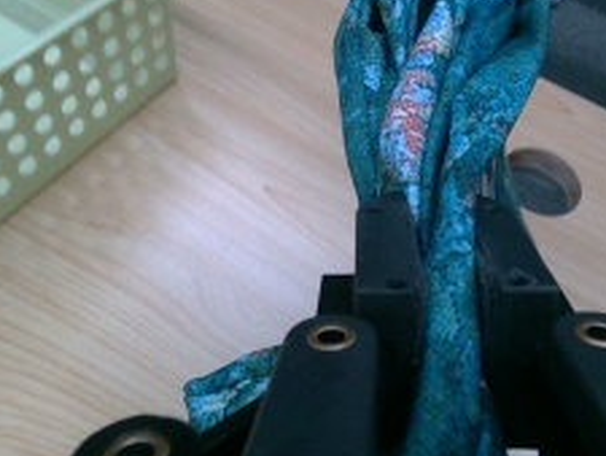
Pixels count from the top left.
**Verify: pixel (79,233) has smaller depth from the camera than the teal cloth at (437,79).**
no

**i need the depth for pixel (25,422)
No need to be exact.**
roughly 25 cm

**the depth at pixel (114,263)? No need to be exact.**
roughly 29 cm

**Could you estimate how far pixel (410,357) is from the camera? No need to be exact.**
roughly 8 cm

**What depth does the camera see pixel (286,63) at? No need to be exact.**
roughly 36 cm

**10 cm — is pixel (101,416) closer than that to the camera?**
no

